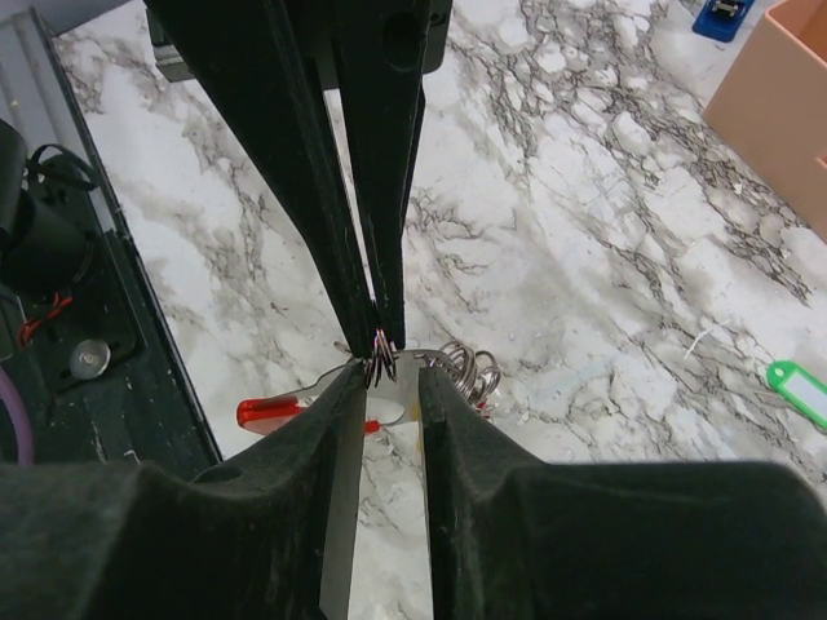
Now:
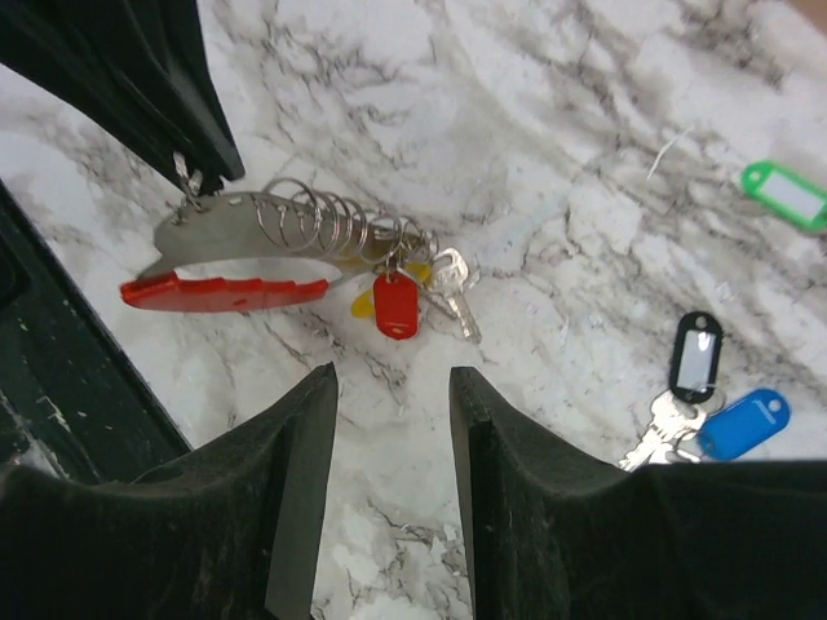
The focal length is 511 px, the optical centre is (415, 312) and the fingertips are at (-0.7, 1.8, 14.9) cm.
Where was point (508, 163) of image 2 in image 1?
[566, 324]
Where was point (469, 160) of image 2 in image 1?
[533, 315]
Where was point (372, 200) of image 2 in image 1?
[445, 334]
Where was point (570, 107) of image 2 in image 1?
[624, 286]
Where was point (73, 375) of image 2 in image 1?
[160, 436]
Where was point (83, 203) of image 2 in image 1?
[203, 291]
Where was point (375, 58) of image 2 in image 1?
[466, 218]
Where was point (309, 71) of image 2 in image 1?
[410, 218]
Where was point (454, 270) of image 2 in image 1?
[507, 407]
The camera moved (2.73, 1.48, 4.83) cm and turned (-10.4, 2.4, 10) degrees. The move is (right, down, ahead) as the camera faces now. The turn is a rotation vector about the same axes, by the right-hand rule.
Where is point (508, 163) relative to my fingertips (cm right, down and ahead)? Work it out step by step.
Match in image 1: (566, 324)
Lens distortion: small
Without the rotation = (566, 324) rotated by (10.4, -2.4, -10) degrees = (537, 207)
Disparity in y = 207 − 163 = 44 px
Pixels from centre = 207 − 312 = -105 px
Depth = (focal length × move down − pixels from centre × move ahead) ÷ disparity = (511 × 1.48 − (-105) × 4.83) ÷ 44 = (756.28 − (-507.15)) ÷ 44 = 1263.43 ÷ 44 = 28.7 cm
Right of the camera = (x − centre x) × depth ÷ focal length = (508 − 415) × 28.7 ÷ 511 = 5.2 cm
Down from the camera = (y − centre y) × depth ÷ focal length = (163 − 312) × 28.7 ÷ 511 = -8.4 cm
Offset = (right, down, depth) − fingertips = (5.2, -8.4, 28.7) − (-0.7, 1.8, 14.9) = (5.9, -10.2, 13.8) cm
Is that point where the fingertips would close? no
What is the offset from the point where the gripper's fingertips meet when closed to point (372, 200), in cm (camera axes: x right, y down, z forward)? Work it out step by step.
Match in image 1: (445, 334)
Lens distortion: small
Without the rotation = (445, 334) rotated by (10.4, -2.4, -10) degrees = (419, 238)
Disparity in x = 419 − 372 = 47 px
Pixels from centre = 419 − 415 = 4 px
Depth = (focal length × move right − pixels from centre × move ahead) ÷ disparity = (511 × 2.73 − 4 × 4.83) ÷ 47 = (1395.03 − 19.32) ÷ 47 = 1375.71 ÷ 47 = 29.3 cm
Right of the camera = (x − centre x) × depth ÷ focal length = (372 − 415) × 29.3 ÷ 511 = -2.5 cm
Down from the camera = (y − centre y) × depth ÷ focal length = (200 − 312) × 29.3 ÷ 511 = -6.4 cm
Offset = (right, down, depth) − fingertips = (-2.5, -6.4, 29.3) − (-0.7, 1.8, 14.9) = (-1.8, -8.2, 14.4) cm
Is that point where the fingertips would close? no
